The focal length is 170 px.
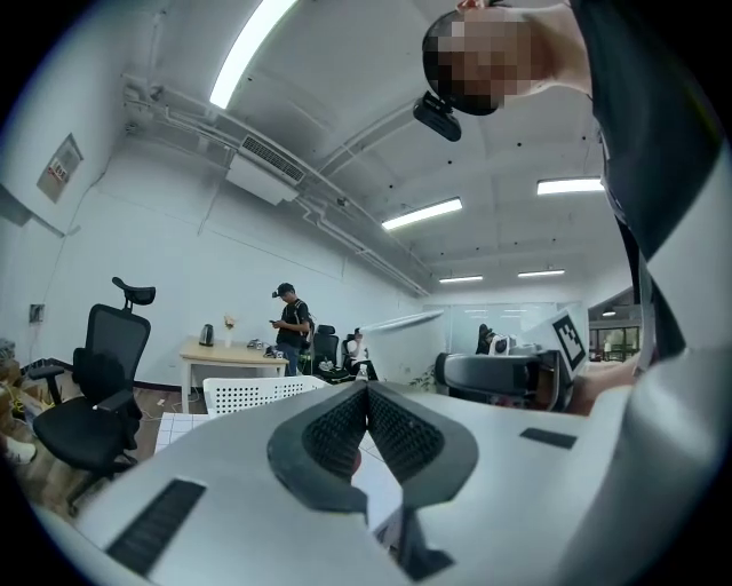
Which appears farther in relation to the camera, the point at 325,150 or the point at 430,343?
the point at 325,150

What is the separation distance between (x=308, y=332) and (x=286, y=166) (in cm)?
214.2

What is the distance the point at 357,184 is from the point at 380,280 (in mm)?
2560

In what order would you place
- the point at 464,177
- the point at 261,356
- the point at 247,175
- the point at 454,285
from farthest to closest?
the point at 454,285, the point at 464,177, the point at 247,175, the point at 261,356

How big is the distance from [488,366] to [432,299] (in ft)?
20.205

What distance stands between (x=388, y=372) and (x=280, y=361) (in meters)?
1.834

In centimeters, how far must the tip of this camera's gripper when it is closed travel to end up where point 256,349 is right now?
224.3

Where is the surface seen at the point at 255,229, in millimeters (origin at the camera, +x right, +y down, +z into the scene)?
(-1694, -952, 2310)

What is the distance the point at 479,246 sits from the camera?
4.122 m

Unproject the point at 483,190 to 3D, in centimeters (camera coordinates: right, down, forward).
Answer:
(207.4, -178.3, 244.7)

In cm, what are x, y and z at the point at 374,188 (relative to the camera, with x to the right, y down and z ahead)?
(16.0, -188.5, 287.6)

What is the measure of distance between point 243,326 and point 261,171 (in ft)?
6.878

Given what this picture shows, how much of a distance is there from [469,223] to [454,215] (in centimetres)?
46.0

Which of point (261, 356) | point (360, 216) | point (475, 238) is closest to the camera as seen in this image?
point (261, 356)

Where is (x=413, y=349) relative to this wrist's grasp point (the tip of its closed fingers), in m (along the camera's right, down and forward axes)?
(0.029, -0.008, 0.017)

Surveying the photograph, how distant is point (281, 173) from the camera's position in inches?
71.96

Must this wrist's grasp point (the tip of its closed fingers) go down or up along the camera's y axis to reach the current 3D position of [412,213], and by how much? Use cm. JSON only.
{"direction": "up", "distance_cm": 118.0}

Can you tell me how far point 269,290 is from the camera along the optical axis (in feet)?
8.073

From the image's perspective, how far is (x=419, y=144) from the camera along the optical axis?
193.5 centimetres

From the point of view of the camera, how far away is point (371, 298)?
4.360 meters

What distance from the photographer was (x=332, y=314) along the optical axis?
133.26 inches

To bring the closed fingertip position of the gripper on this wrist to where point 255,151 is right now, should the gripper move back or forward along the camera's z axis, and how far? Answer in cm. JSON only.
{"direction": "forward", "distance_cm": 138.4}

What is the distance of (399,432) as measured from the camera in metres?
0.072

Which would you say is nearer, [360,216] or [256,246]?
[256,246]

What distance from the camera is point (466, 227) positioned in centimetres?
351.4

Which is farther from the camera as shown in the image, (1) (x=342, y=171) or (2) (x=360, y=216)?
(2) (x=360, y=216)

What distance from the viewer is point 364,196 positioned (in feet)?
10.169
